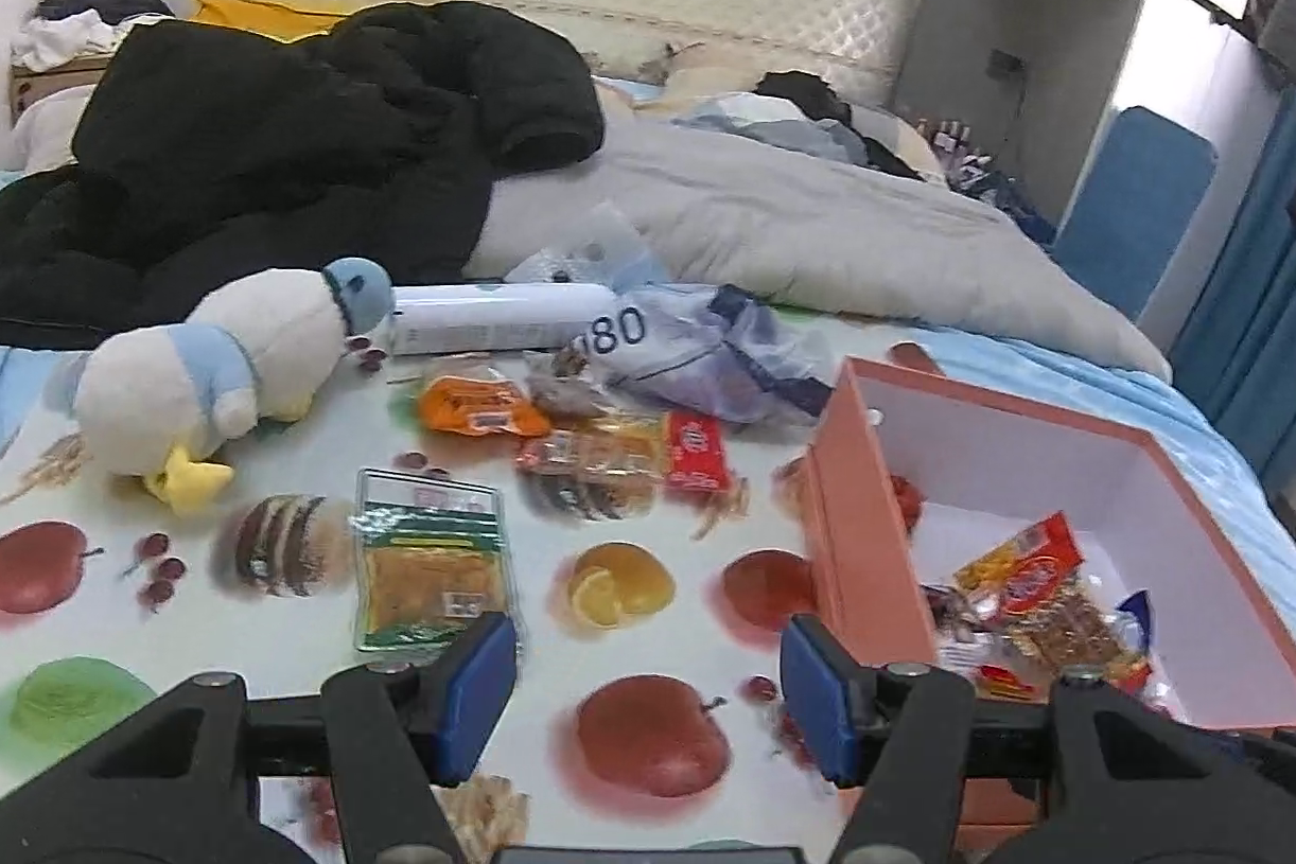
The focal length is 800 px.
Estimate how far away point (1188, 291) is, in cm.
213.2
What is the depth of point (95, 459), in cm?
43.8
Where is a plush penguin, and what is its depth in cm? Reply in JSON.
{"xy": [228, 370], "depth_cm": 46.8}
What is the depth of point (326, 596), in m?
0.45
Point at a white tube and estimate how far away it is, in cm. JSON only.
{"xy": [498, 317], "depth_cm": 67.7}
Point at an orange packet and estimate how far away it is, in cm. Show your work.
Position in the image: (477, 407)
Edges: (417, 404), (545, 412)
Size in pixels = sqrt((545 - 417)**2 + (412 - 404)**2) = 128 px
Actual size ~ 10.0 cm
Depth = focal length * actual size / size in pixels = 800 * 10.0 / 128 = 62.5 cm
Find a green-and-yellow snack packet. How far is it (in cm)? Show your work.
Position in the image: (432, 561)
Edges: (355, 560), (509, 558)
Size in pixels = sqrt((509 - 355)**2 + (560 - 558)**2) = 154 px
Actual size ~ 10.0 cm
Depth = focal length * actual size / size in pixels = 800 * 10.0 / 154 = 51.9 cm
